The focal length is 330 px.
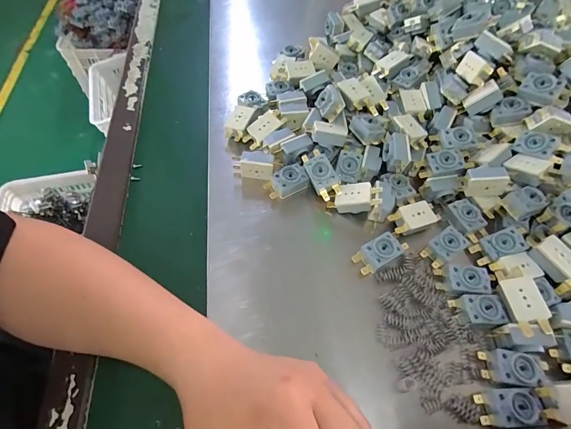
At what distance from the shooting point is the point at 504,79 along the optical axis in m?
0.398

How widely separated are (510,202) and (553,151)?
7.4 cm

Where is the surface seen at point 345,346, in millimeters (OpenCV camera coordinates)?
(54, 120, 300)

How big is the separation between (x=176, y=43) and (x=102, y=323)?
0.517 metres

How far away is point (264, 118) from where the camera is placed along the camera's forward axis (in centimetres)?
40.7

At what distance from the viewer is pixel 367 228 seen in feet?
1.211

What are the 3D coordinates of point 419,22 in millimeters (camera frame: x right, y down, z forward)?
(197, -281, 485)

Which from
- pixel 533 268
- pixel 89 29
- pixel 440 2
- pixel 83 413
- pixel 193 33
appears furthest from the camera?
pixel 89 29

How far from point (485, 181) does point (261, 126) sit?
0.256 meters

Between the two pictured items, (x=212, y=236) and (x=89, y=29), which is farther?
(x=89, y=29)

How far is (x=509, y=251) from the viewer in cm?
32.9

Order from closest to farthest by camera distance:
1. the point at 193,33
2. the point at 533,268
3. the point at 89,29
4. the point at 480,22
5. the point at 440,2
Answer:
the point at 533,268 → the point at 480,22 → the point at 440,2 → the point at 193,33 → the point at 89,29

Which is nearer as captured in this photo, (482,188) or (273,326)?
(273,326)

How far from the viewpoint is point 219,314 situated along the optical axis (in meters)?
0.305

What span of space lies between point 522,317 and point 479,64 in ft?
0.937

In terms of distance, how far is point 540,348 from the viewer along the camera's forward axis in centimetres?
28.1

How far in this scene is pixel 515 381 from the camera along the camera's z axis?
10.64 inches

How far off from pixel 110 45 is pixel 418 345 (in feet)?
5.239

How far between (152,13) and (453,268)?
69.3 centimetres

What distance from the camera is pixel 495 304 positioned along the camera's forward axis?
0.304m

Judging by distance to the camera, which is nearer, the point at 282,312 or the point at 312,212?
the point at 282,312

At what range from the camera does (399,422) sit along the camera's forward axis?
269mm

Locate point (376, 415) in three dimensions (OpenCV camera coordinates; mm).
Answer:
(76, 166, 274)
